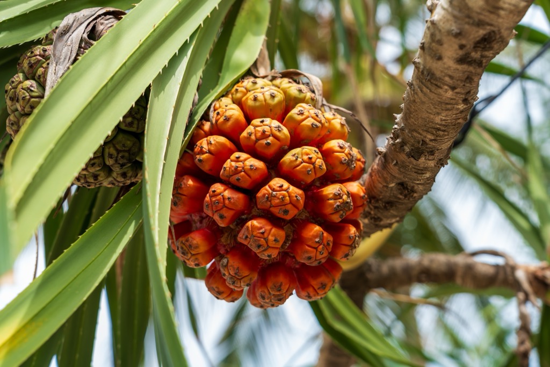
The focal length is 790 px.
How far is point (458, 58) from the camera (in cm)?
58.9
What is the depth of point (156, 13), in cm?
65.1
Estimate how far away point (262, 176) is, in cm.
65.3
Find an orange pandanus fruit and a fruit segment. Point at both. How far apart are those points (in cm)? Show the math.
Orange pandanus fruit: pixel (268, 193), depth ≈ 63.8 cm
Fruit segment: pixel (280, 199), depth ≈ 63.5 cm
Difference in the image plane ≈ 1.1 cm
Depth difference = 63.8 - 63.5 = 0.3 cm
Total distance = √(difference in the image plane² + depth difference²) = √(1.1² + 0.3²) = 1.1 cm
